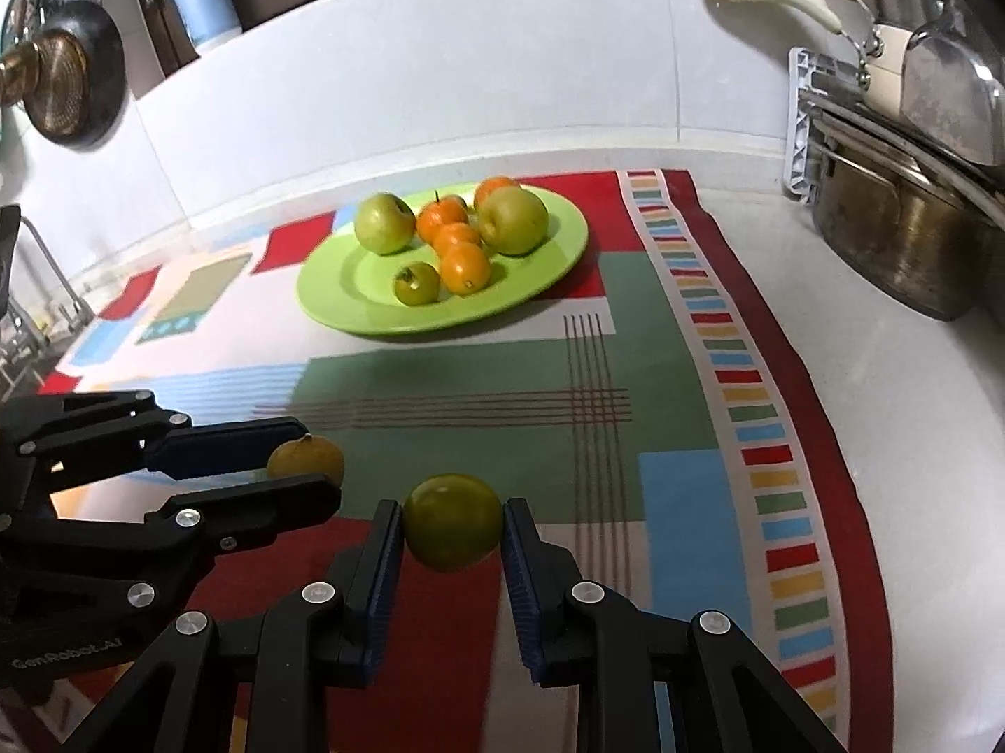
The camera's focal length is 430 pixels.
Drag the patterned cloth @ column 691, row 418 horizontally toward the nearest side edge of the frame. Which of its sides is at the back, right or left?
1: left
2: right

1

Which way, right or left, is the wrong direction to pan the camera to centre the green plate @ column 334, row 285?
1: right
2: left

1

